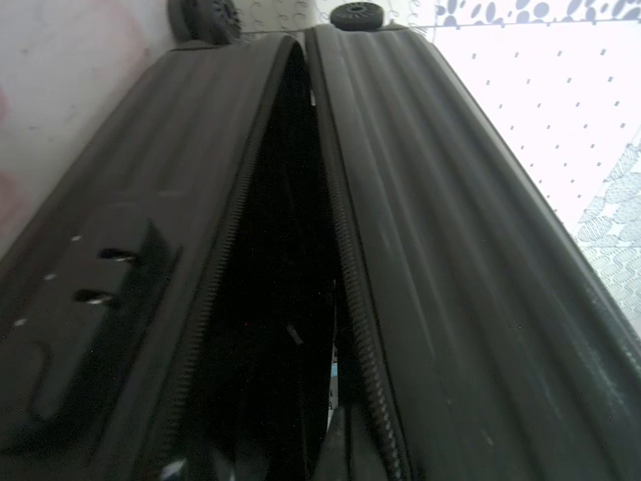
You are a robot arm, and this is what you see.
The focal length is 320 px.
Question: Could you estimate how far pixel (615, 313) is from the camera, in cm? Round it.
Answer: 10 cm

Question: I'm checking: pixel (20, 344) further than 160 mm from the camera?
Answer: nope

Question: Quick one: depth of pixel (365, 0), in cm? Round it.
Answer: 39 cm

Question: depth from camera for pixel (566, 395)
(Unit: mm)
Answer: 86 mm

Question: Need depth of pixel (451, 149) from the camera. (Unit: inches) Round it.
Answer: 6 in

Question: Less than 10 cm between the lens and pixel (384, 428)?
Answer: yep

